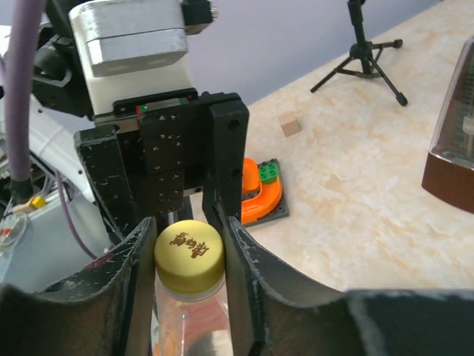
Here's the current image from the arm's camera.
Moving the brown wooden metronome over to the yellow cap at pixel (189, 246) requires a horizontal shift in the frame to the left.
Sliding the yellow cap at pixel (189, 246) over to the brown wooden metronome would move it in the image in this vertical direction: up.
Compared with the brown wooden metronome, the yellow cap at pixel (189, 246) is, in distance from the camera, closer.
